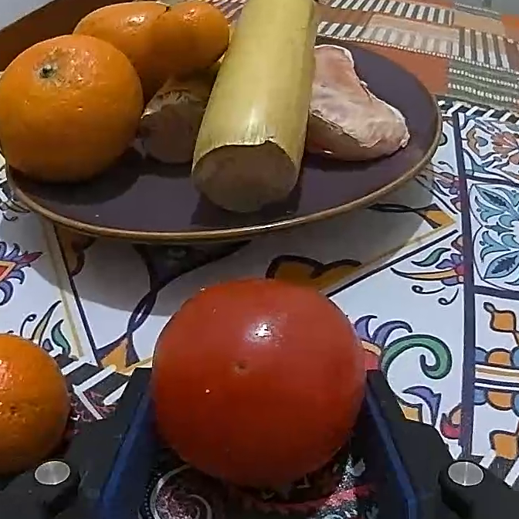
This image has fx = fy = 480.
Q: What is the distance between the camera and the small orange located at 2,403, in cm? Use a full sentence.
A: The small orange located at 2,403 sits 9.7 cm from the camera.
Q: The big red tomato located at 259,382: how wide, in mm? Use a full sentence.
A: Width-wise, the big red tomato located at 259,382 comes in at 46 mm.
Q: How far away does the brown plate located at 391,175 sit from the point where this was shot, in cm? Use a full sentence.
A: The camera sees the brown plate located at 391,175 at a depth of 15.7 cm.
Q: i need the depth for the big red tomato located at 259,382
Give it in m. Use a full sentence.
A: From the lens, the big red tomato located at 259,382 is about 0.090 m away.
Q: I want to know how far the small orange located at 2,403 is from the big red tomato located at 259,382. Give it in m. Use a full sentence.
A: The estimated distance from the big red tomato located at 259,382 to the small orange located at 2,403 is 0.060 m.
